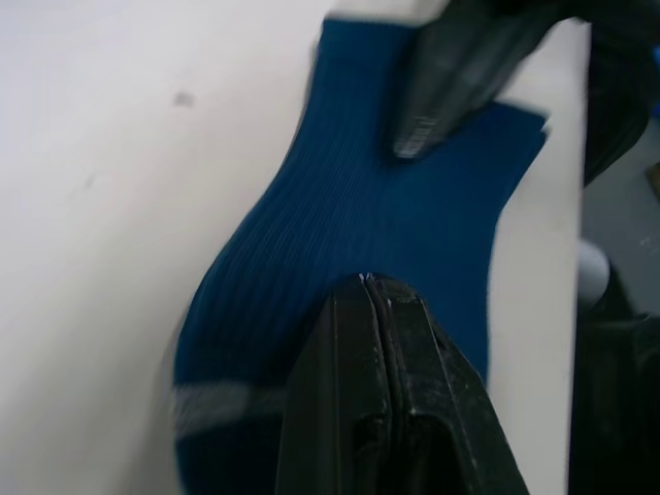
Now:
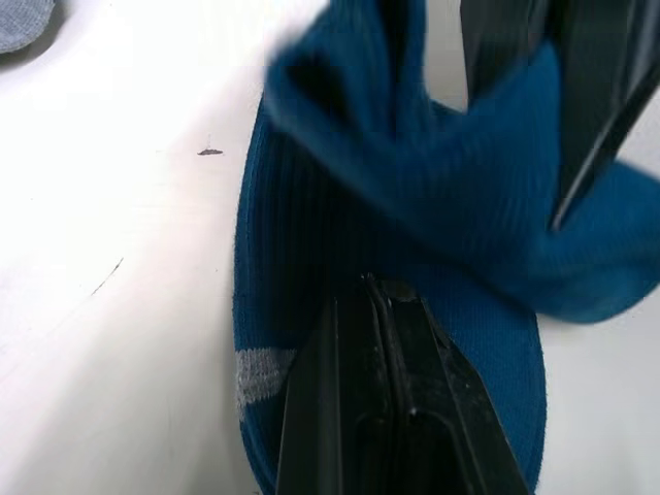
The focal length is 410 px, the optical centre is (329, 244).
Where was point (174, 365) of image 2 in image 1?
[129, 290]
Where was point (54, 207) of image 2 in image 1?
[31, 147]
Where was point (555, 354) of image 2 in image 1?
hidden
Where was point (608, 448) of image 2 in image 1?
hidden
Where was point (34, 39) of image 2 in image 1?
out of view
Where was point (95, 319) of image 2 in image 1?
[63, 246]
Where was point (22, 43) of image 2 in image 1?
out of view
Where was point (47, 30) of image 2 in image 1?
out of view
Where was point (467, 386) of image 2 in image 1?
on the gripper
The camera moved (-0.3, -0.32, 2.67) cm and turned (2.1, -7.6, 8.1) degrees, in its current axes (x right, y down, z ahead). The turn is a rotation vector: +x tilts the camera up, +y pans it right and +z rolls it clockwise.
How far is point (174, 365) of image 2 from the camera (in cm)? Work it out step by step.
Match in image 1: (129, 290)
Lens distortion: small
Without the rotation = (129, 290) rotated by (-2.1, 7.6, -8.1) degrees = (200, 325)
Parallax in y = 325 − 365 = -40 px
Pixels from centre = 325 − 244 = 81 px
Depth = (focal length × move down − pixels from centre × move ahead) ÷ parallax = (410 × (-0.32) − 81 × 2.67) ÷ (-40) = (-131.2 − 216.27) ÷ (-40) = -347.47 ÷ (-40) = 8.7 cm
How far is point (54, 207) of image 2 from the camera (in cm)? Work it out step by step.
Match in image 1: (31, 147)
Lens distortion: small
Without the rotation = (31, 147) rotated by (-2.1, 7.6, -8.1) degrees = (100, 205)
Parallax in x = 100 − 54 = 46 px
Pixels from centre = 100 − 329 = -229 px
Depth = (focal length × move right − pixels from centre × move ahead) ÷ parallax = (410 × (-0.3) − (-229) × 2.67) ÷ 46 = (-123 − (-611.43)) ÷ 46 = 488.43 ÷ 46 = 10.6 cm
